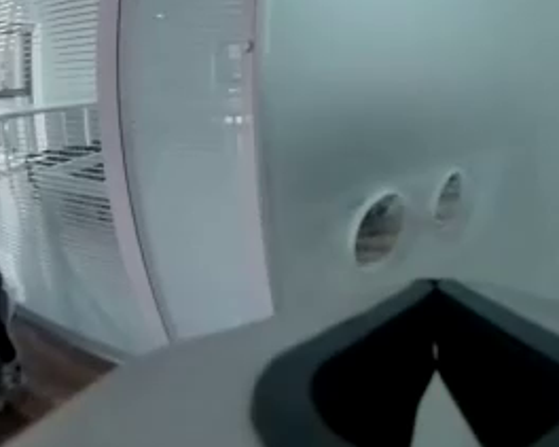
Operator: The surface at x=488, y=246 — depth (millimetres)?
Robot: 680 millimetres.
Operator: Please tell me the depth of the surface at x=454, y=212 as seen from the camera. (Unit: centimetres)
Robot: 67.1 centimetres.
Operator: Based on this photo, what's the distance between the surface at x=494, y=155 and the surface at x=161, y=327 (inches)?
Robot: 41.8 inches.
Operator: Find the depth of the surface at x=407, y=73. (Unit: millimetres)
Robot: 577 millimetres.
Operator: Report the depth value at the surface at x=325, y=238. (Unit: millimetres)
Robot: 796 millimetres.
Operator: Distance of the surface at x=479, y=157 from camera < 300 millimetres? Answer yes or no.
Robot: No.
